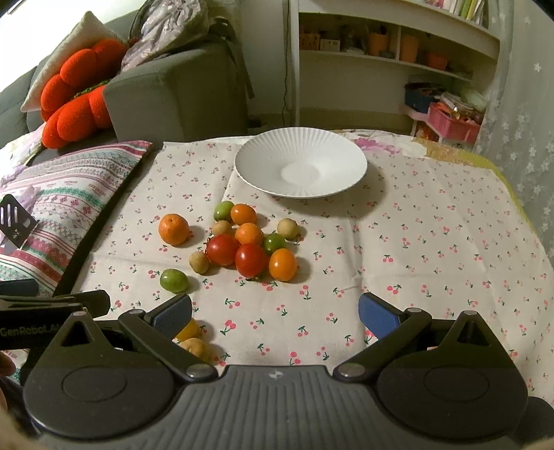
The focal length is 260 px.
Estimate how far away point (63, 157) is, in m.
0.446
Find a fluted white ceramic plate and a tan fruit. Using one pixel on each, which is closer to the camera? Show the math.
Fluted white ceramic plate: at (263, 152), depth ≈ 43.6 cm
Tan fruit: at (196, 346), depth ≈ 22.1 cm
Depths: 22.1 < 43.6
Answer: tan fruit
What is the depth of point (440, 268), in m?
0.287
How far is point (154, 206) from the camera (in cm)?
39.5
